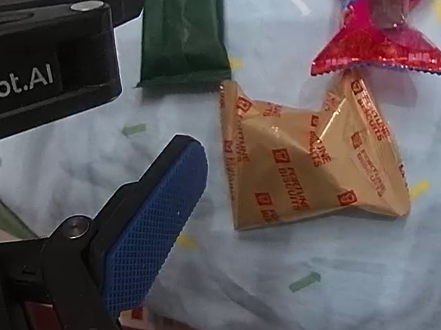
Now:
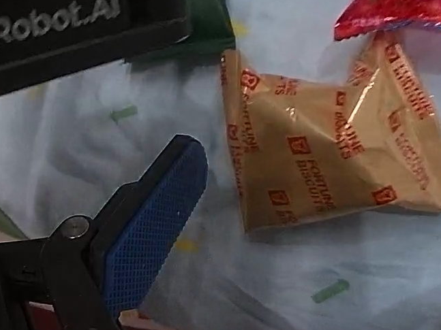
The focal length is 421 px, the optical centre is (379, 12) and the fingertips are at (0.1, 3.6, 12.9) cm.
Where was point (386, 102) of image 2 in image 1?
[351, 125]
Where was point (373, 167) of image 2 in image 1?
[338, 175]
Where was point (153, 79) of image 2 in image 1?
[161, 102]
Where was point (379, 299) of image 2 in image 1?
[345, 289]
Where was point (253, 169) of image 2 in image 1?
[244, 177]
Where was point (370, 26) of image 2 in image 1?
[339, 65]
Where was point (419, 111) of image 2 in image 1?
[378, 133]
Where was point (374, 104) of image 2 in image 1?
[341, 126]
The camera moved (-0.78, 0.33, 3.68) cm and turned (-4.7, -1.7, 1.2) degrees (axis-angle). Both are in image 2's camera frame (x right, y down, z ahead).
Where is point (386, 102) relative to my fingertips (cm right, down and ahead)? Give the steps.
Match in image 1: (351, 125)
Lens distortion: small
Corrected for the turn = (351, 125) rotated by (4.7, 1.7, -1.2) degrees = (366, 89)
Shift in x = 366 − 386 = -20 px
Pixels from centre = 366 − 379 = -13 px
Depth = (focal length × move right − pixels from centre × move ahead) ÷ shift = (421 × (-0.78) − (-13) × 3.68) ÷ (-20) = (-328.38 − (-47.84)) ÷ (-20) = -280.54 ÷ (-20) = 14.0 cm
Right of the camera = (x − centre x) × depth ÷ focal length = (386 − 379) × 14.0 ÷ 421 = 0.2 cm
Down from the camera = (y − centre y) × depth ÷ focal length = (102 − 12) × 14.0 ÷ 421 = 3.0 cm
From the fingertips = (right, down, depth) − fingertips = (0.2, 3.0, 14.0) − (0.1, 3.6, 12.9) = (0.1, -0.6, 1.1) cm
Between the fingers? maybe
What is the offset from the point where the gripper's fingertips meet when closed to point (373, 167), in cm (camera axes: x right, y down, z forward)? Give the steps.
Match in image 1: (338, 175)
Lens distortion: too large to triangulate
Estimated depth ≈ 11.9 cm
Right of the camera ≈ -0.2 cm
Down from the camera ≈ 4.6 cm
From the fingertips = (right, down, depth) − fingertips = (-0.2, 4.6, 11.9) − (0.1, 3.6, 12.9) = (-0.3, 1.0, -1.0) cm
Between the fingers? yes
